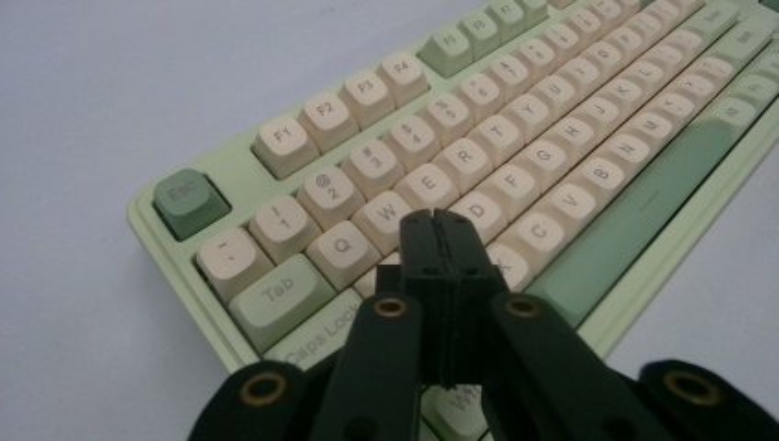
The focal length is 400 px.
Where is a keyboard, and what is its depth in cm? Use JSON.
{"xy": [568, 120], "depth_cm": 16.0}
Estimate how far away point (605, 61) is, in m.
0.18
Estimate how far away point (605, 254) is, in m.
0.13
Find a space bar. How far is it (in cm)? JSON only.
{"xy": [585, 271], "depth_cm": 12.7}
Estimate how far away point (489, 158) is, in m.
0.15
